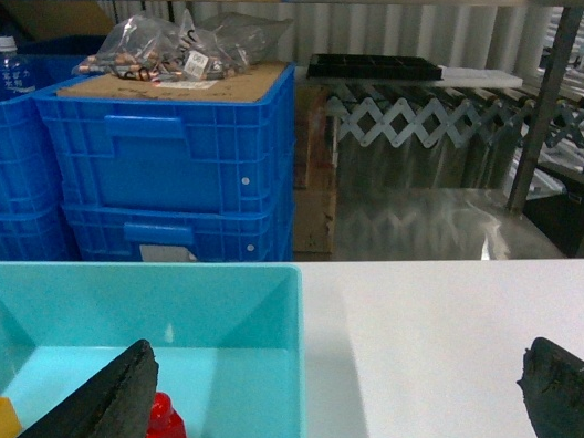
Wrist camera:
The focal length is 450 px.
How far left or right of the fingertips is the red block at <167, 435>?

Left: 10.7 centimeters

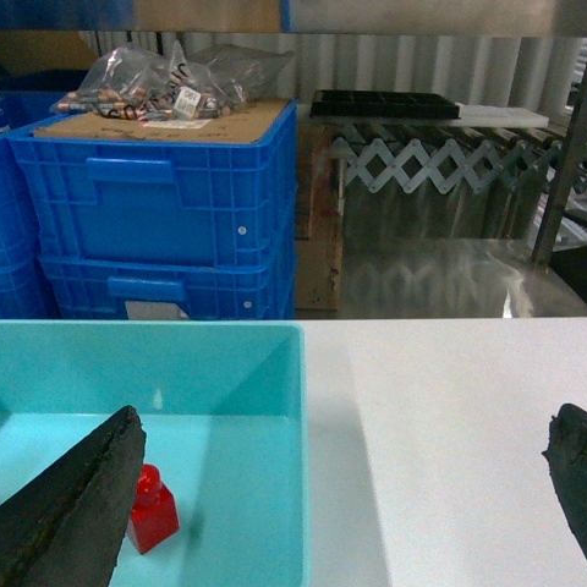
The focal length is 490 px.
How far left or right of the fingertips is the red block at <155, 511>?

Left: 10.7 centimeters

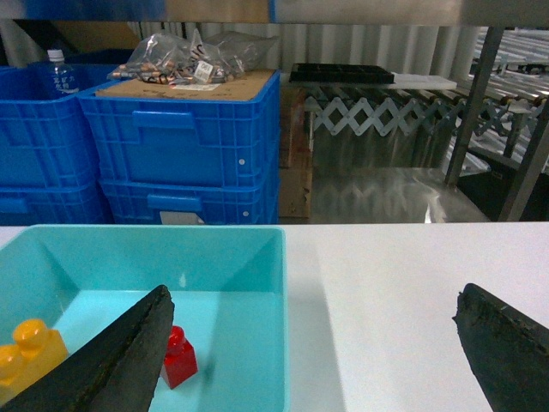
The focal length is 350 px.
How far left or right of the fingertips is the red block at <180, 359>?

Left: 10.8 centimeters

